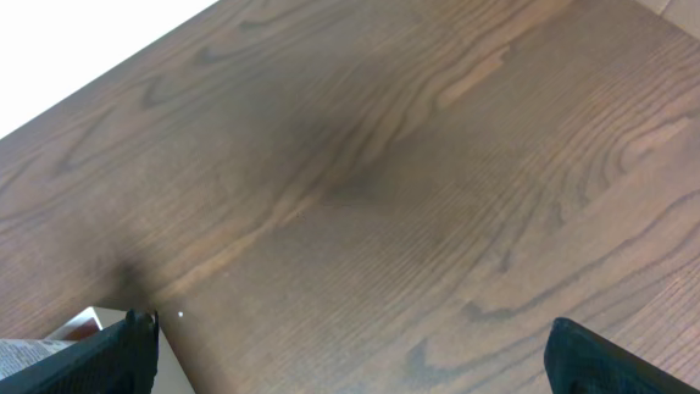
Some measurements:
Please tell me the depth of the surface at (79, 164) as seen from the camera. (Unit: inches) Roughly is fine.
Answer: It's 20 inches away.
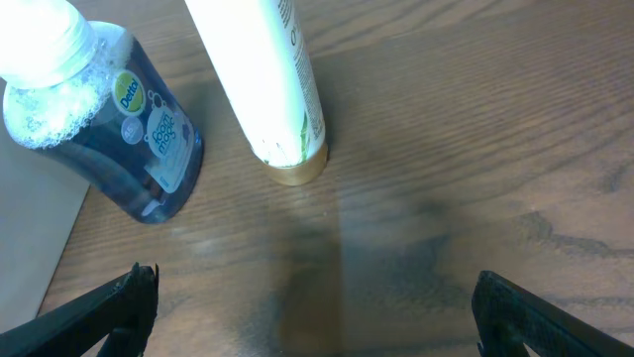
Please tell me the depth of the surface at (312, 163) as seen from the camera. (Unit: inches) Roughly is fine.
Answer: It's 8 inches away.
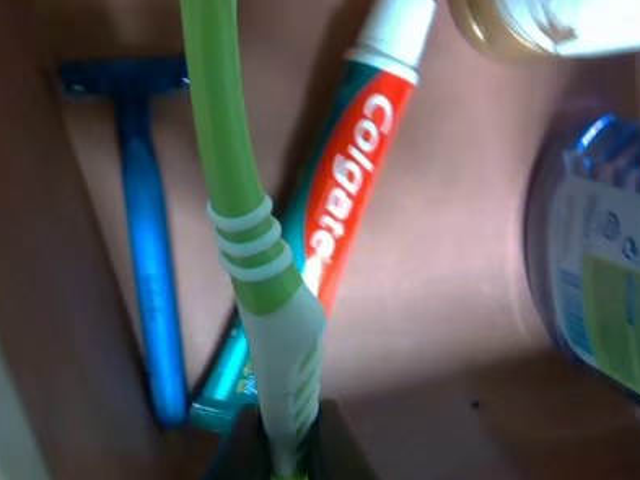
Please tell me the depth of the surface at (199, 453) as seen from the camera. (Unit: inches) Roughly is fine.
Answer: It's 7 inches away.
